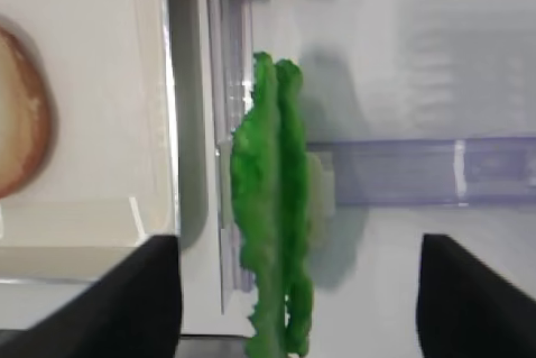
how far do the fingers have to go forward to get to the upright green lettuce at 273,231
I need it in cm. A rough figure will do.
About 4 cm, forward only.

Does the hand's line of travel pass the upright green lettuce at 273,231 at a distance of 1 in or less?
yep

